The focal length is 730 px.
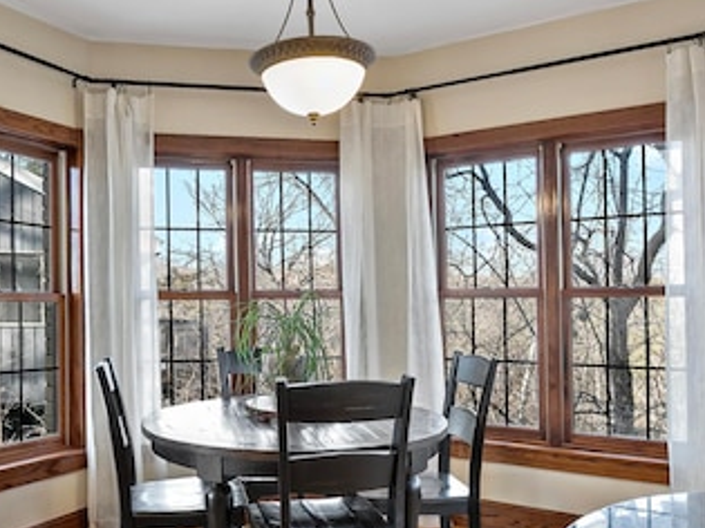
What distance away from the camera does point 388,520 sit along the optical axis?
2.44 metres

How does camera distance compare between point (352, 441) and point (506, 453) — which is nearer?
point (352, 441)

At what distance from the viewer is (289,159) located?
13.9 ft

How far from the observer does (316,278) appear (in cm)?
431

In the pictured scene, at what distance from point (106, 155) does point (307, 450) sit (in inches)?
81.1

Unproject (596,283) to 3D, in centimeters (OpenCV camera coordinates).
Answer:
(123, 11, 398)

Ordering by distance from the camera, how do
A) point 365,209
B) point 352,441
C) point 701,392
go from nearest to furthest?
point 352,441, point 701,392, point 365,209

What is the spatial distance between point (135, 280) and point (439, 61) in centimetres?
209

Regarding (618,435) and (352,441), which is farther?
(618,435)

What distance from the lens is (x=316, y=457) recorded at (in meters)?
2.27

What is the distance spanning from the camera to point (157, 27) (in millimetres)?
3760

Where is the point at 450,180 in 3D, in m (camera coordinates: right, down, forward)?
(0.54, -0.48, 4.35)

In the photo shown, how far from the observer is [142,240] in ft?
12.2

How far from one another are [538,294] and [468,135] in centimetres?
94

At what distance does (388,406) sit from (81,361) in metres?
2.00

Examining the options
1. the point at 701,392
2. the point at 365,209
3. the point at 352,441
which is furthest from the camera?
the point at 365,209

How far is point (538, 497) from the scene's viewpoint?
12.9 feet

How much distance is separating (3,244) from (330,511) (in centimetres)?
207

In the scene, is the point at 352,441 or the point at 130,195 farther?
the point at 130,195

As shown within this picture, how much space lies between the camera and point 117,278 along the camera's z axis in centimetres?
363

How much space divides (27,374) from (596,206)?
3.04 meters

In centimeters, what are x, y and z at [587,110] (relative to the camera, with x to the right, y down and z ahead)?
(115, -76, 391)

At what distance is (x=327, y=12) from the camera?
372 centimetres
